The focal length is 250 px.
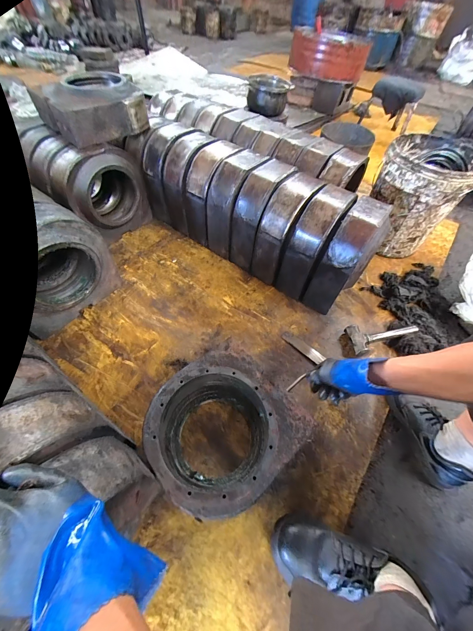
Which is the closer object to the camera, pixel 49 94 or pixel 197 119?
pixel 49 94

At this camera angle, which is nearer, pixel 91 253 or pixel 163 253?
pixel 91 253

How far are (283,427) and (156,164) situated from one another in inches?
36.52

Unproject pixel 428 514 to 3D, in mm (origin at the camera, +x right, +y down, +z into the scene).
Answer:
(418, 433, 541)

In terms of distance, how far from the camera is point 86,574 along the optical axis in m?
0.206

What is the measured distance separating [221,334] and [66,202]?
65.6cm

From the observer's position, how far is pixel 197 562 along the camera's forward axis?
0.481 m

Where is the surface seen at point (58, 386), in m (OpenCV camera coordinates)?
(-0.315, 0.125, 0.440)

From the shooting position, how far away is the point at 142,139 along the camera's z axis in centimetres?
90.5

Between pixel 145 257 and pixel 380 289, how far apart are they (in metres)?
0.883

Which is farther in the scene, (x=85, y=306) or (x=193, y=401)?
(x=85, y=306)

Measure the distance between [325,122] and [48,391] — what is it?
7.902 ft

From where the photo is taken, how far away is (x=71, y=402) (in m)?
0.416

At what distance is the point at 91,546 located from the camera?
227mm

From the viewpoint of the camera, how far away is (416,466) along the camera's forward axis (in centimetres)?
59.9

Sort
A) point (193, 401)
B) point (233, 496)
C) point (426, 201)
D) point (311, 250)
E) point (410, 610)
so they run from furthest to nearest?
point (426, 201) → point (311, 250) → point (193, 401) → point (233, 496) → point (410, 610)

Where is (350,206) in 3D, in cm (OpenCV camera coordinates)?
(32.0, -30.7, 69.7)

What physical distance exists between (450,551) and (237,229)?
0.930 m

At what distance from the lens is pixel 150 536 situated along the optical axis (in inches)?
19.49

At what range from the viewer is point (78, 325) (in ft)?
2.514

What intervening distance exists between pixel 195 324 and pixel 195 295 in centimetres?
11.8

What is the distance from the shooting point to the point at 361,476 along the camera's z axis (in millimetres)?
575

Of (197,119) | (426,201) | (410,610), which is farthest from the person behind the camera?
(197,119)
